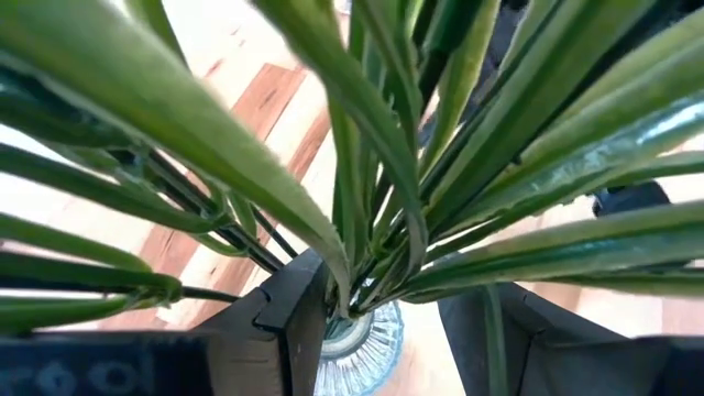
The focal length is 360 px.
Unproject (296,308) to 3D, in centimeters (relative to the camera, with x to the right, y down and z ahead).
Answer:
(-1.1, 2.1, 6.9)

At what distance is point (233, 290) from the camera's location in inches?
9.51

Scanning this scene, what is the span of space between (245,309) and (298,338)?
0.049 ft

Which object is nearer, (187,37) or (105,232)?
(105,232)

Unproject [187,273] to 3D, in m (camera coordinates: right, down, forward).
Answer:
(-0.116, 0.050, 0.247)

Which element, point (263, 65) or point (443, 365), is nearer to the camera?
point (443, 365)

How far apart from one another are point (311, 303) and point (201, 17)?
386 millimetres

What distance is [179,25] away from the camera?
361 mm

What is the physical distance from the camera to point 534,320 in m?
0.063

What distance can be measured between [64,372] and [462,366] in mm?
84

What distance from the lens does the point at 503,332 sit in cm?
7.0

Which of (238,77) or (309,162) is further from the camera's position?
(238,77)

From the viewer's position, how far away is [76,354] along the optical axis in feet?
0.115

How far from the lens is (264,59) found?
1.116 feet

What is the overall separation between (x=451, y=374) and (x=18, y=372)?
0.741ft

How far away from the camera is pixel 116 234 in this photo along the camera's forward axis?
10.20 inches

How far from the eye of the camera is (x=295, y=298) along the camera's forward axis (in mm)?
71

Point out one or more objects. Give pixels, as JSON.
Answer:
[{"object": "stems", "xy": [378, 253]}]
